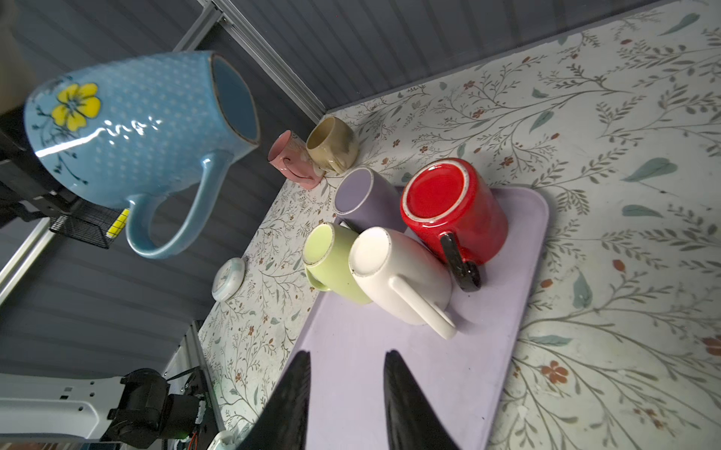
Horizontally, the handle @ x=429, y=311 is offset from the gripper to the right.
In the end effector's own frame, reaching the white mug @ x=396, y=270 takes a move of 1.9 inches right, 2.2 inches down and 4.9 inches forward.
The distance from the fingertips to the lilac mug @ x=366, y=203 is 9.4 inches.
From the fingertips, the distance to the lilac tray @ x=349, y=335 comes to 10.6 inches.
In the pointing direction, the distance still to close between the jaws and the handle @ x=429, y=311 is 4.2 inches.
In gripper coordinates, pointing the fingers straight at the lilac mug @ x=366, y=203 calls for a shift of 1.1 inches right and 1.6 inches down.
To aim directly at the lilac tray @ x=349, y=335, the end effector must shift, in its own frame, down.
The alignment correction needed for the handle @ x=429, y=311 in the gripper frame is 3.0 inches right and 3.3 inches down.
